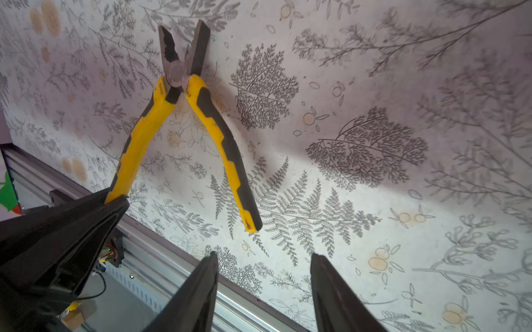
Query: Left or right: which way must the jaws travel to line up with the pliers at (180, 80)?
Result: Left.
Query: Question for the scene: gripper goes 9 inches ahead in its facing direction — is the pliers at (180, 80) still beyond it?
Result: No.
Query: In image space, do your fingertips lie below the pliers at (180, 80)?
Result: Yes.
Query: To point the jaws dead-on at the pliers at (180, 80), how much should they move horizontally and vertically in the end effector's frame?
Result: Left: 2.7 inches / up: 3.0 inches.
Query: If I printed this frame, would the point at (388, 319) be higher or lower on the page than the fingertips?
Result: Lower.
